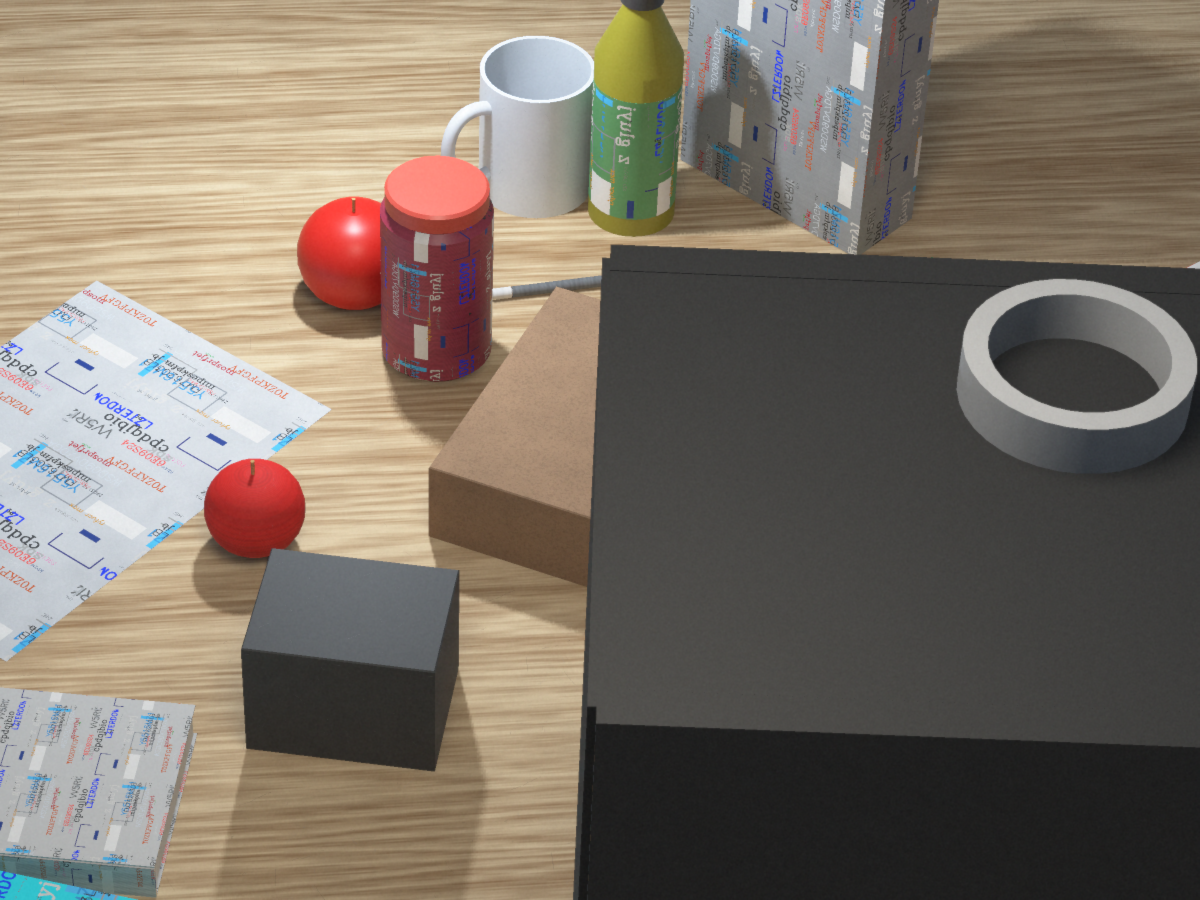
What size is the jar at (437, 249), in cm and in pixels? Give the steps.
Physical span ≈ 14.9 cm
Endpoints: (437, 156), (437, 381)
Apparent span = 381 - 156 = 225 px
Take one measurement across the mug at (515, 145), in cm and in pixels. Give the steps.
Physical span ≈ 12.4 cm
Endpoints: (513, 214), (520, 37)
Apparent span = √((520 - 513)² + (214 - 37)²) = 177 px
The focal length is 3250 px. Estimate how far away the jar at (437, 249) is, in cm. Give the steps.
Distance = focal length × physical span / apparent span = 3250 × 14.9 / 225 = 215.2 cm
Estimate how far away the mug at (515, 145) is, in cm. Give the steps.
Distance = focal length × physical span / apparent span = 3250 × 12.4 / 177 = 227.7 cm
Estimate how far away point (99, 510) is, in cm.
204.1
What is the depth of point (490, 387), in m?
2.05
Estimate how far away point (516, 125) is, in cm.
223.1
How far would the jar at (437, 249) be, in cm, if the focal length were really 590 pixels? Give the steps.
Distance = focal length × physical span / apparent span = 590 × 14.9 / 225 = 39.1 cm
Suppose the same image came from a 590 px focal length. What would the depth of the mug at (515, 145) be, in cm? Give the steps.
Distance = focal length × physical span / apparent span = 590 × 12.4 / 177 = 41.3 cm
